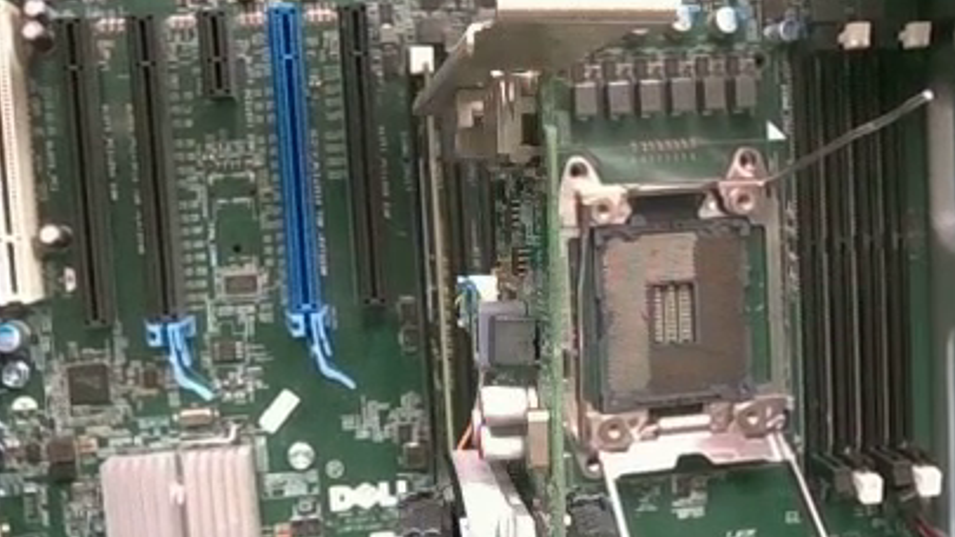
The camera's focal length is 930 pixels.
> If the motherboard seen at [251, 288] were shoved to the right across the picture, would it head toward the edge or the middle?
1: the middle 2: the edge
1
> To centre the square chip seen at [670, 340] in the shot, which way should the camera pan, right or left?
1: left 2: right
2
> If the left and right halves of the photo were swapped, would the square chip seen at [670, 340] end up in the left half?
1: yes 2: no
1
